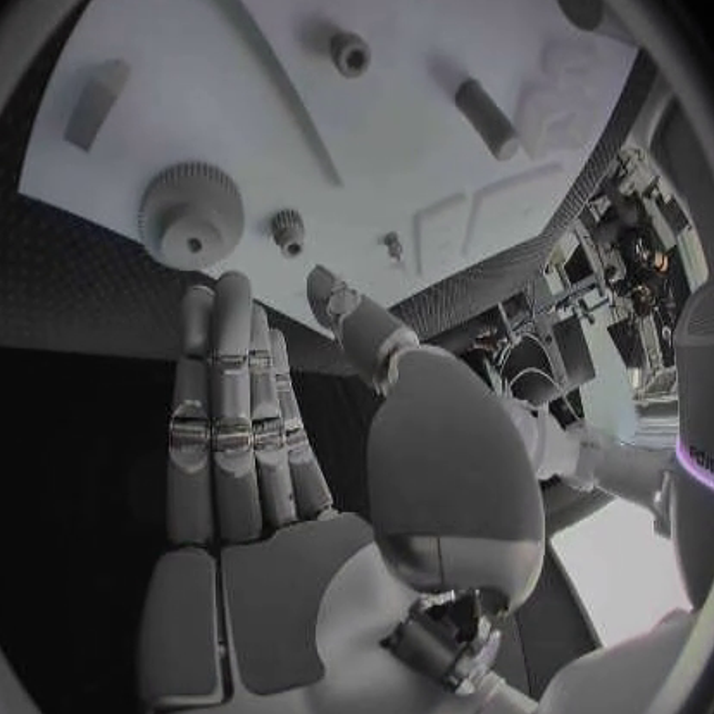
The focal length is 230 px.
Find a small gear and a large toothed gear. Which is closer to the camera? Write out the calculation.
Small gear: pixel (288, 231), depth ≈ 13.4 cm
Large toothed gear: pixel (192, 219), depth ≈ 9.2 cm
Comparison: 9.2 < 13.4
Closer to the camera: large toothed gear
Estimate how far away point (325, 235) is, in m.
0.169
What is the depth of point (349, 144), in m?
0.095
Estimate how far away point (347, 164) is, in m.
0.106
